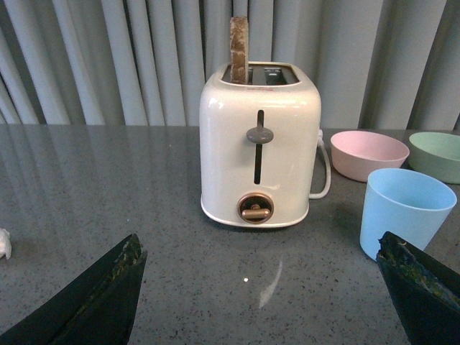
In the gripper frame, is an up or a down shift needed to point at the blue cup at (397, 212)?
down
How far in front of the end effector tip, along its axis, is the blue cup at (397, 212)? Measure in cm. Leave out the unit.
12.4
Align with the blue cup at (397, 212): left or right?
right
